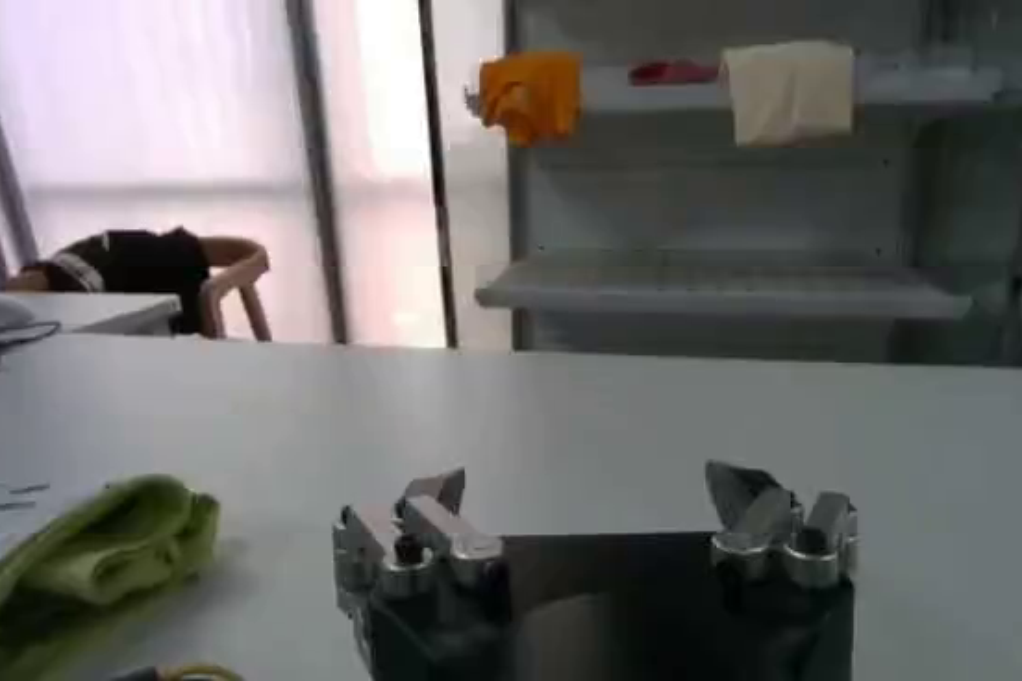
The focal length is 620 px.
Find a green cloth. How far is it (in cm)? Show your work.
Position in the image: (126, 544)
Opposite edges: (50, 522), (116, 620)
Size in pixels = √((116 − 50)² + (620 − 522)²) = 118 px
Physical size ≈ 5.7 cm
Distance = focal length × physical size / size in pixels = 620 × 5.7 / 118 = 29.9 cm
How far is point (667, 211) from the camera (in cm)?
146.3
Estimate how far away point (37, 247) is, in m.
2.17
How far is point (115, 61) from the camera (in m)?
1.90
